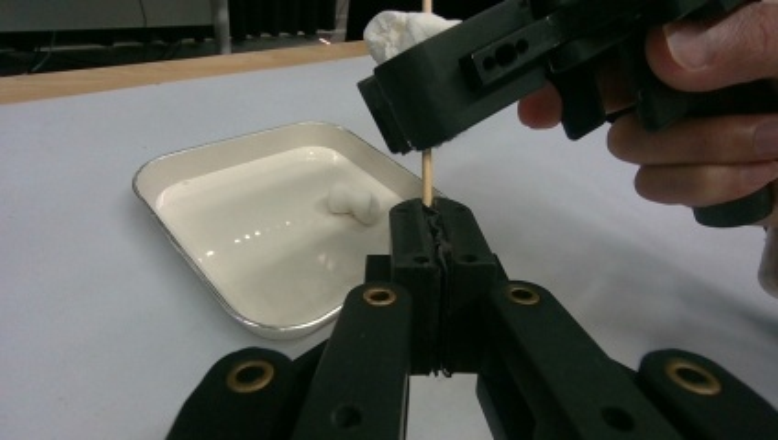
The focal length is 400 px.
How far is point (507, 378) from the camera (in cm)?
6.8
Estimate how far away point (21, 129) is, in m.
0.258
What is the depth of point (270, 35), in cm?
217.3
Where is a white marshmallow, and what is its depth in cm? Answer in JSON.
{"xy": [349, 200], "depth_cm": 25.8}
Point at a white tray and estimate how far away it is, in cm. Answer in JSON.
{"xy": [233, 193], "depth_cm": 24.7}
